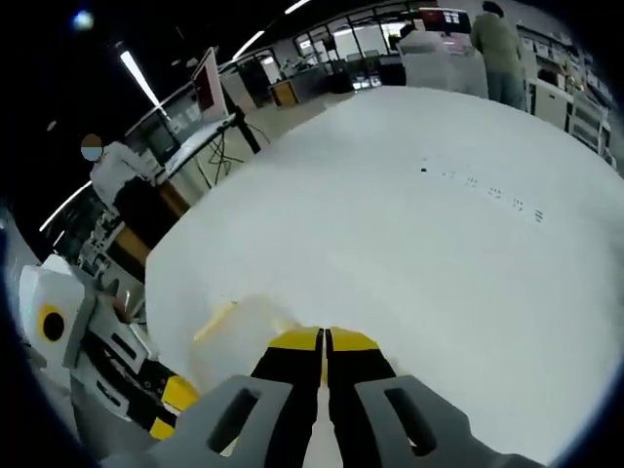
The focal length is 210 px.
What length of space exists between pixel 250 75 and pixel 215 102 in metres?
5.434

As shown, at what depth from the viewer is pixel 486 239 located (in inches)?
7.63

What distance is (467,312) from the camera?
159mm

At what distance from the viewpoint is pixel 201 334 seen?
0.801 ft

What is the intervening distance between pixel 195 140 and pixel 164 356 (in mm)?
628

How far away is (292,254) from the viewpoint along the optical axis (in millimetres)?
284

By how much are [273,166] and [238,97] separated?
5.646 metres

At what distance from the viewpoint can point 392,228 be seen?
0.835 ft

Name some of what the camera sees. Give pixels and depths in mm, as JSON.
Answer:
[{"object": "blurred container", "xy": [244, 324], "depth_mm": 237}, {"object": "yellow latch", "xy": [214, 322], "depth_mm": 252}]

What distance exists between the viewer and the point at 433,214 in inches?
9.63

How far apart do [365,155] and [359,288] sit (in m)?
0.278

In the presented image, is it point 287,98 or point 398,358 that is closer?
point 398,358

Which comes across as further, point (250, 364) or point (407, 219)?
point (407, 219)

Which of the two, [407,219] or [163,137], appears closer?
[407,219]

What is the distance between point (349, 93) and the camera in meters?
3.612

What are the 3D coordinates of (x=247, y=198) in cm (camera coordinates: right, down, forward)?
(-16.1, -8.7, 43.1)

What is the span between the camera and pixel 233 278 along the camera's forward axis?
0.964 feet

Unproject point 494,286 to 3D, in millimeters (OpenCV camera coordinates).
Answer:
(188, 52, 159)
